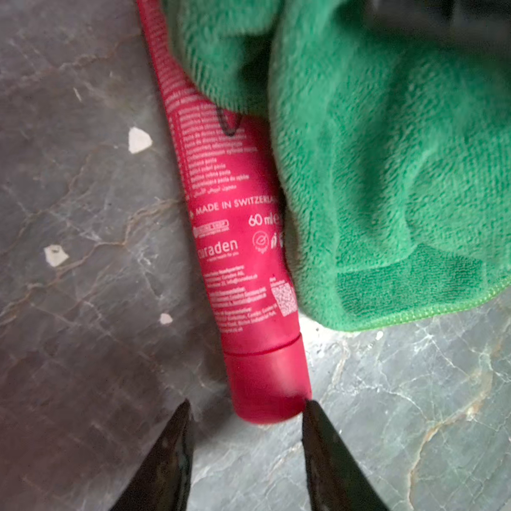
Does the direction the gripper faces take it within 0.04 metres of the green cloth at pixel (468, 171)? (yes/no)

No.

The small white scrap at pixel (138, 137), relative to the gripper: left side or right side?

Left.

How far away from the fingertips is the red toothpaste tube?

~0.084 metres.

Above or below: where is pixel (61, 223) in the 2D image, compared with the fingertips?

Above.

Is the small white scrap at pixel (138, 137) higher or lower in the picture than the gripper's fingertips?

Higher.

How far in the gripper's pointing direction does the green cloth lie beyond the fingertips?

~0.024 metres.

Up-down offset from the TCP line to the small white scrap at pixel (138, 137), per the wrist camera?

0.076 metres up.

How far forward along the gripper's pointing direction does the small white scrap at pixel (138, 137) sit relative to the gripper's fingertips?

~0.052 metres.

